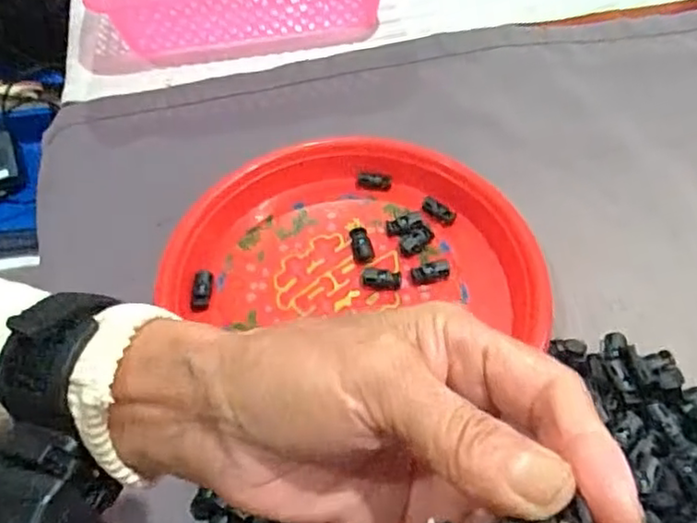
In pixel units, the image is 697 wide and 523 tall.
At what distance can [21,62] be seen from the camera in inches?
37.96

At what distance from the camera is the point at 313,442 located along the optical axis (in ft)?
0.58

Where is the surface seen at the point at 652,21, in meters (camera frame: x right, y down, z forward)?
(0.307, -0.244, 0.629)

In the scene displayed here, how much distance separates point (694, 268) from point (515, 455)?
0.37 metres

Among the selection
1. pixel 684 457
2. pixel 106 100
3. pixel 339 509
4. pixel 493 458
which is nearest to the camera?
pixel 493 458

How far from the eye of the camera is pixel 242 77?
59.1 cm

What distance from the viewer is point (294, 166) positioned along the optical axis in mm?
500

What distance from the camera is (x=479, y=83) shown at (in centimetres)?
57.8

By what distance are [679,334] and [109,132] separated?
1.593 feet

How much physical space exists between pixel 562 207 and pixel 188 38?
0.39 m

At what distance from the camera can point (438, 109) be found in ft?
1.85

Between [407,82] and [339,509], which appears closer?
[339,509]

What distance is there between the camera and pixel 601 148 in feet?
1.71

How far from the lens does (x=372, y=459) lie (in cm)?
20.1

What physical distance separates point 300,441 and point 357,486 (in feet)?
0.10

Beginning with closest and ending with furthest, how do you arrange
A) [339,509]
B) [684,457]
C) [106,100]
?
[339,509] → [684,457] → [106,100]

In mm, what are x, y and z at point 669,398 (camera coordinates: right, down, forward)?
(186, 76, 392)

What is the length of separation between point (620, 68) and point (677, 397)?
12.92 inches

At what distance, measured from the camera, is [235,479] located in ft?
0.65

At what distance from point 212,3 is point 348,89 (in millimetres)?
154

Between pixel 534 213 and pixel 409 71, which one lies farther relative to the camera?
pixel 409 71

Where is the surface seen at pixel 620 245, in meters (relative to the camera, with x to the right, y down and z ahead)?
(0.199, -0.014, 0.479)
